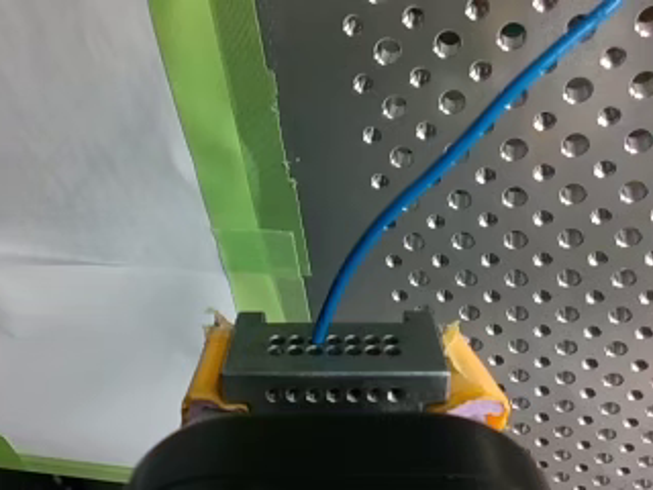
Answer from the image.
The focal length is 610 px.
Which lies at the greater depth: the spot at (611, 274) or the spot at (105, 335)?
The spot at (105, 335) is the more distant one.
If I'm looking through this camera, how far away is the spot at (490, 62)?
About 0.206m from the camera.
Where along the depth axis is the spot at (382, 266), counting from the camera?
0.271m.
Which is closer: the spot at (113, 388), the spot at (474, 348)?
Should be the spot at (474, 348).
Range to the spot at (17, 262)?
Maybe 0.347m.
